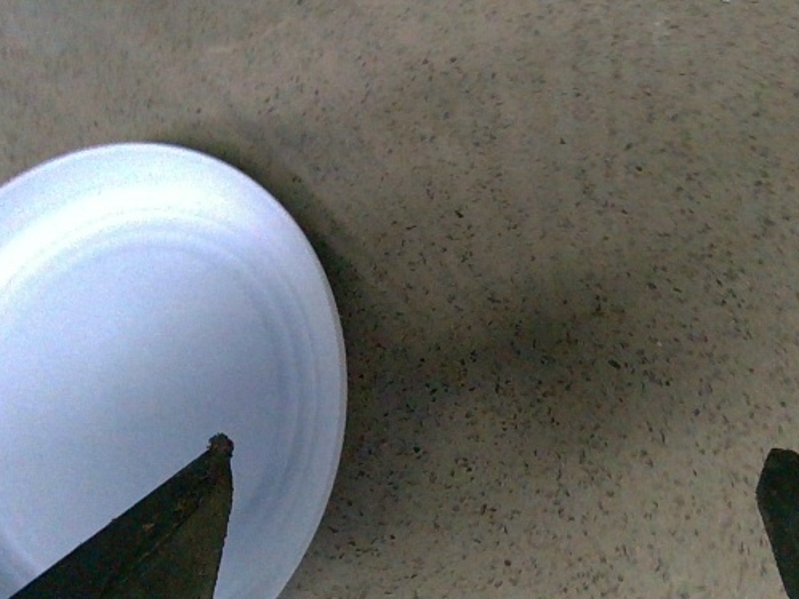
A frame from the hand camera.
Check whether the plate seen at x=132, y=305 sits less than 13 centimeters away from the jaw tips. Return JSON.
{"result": false}
